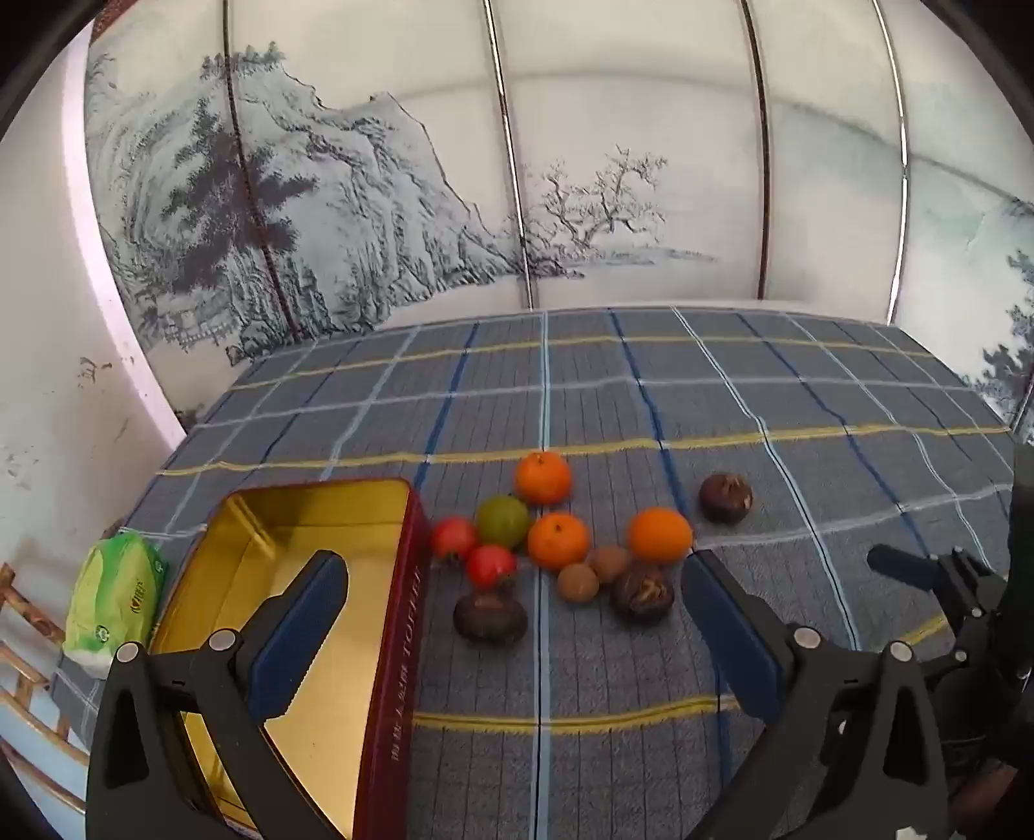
**Question:** Tracing a straight line with your finger from the dark brown fruit near [727, 497] toward the red fruit near [490, 564], do you move right or left?
**Answer:** left

**Question:** Does moving the dark brown fruit near [727, 497] to the image centre require decreasing its x-coordinate?
**Answer:** yes

